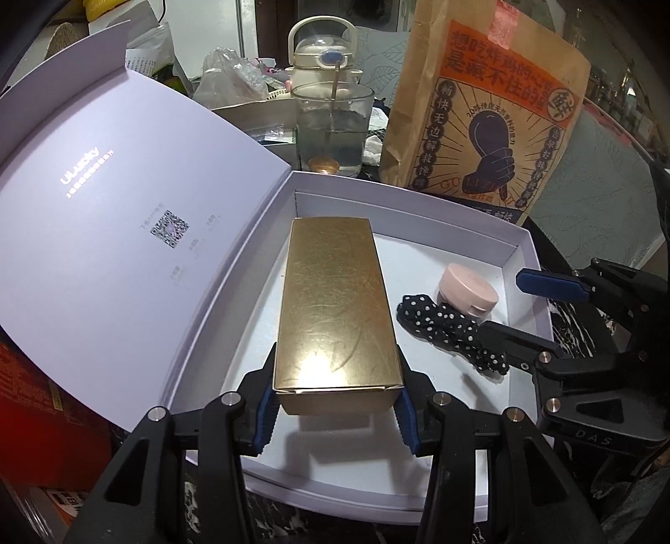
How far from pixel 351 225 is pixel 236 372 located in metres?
0.13

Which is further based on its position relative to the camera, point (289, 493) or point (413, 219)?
point (413, 219)

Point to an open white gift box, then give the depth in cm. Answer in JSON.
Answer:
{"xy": [402, 201], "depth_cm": 20.3}

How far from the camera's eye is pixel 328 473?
0.13 metres

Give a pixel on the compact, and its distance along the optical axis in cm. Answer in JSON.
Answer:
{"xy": [467, 288], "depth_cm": 16.6}

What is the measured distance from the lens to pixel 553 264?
0.781 feet

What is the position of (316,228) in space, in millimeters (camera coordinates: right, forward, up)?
(-9, 130, 28)

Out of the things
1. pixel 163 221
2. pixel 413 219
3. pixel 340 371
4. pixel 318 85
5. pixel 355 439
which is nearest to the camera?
pixel 340 371

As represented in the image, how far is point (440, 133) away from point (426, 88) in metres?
0.04

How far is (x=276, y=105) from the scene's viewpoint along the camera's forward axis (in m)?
0.20

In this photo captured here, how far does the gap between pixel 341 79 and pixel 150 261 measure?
11.54 inches

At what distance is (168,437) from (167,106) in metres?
0.22

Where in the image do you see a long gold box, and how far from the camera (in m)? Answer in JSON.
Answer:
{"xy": [335, 305], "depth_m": 0.103}

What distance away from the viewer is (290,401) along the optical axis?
3.35 inches

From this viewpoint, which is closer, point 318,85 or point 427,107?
point 427,107

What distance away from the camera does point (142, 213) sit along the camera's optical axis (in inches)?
4.60

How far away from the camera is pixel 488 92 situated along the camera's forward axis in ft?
0.40

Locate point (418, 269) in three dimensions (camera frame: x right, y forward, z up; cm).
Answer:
(7.5, 21.8, 1.2)

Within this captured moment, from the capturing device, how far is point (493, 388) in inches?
6.33

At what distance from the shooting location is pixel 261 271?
0.637 feet

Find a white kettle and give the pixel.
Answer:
[322, 55]
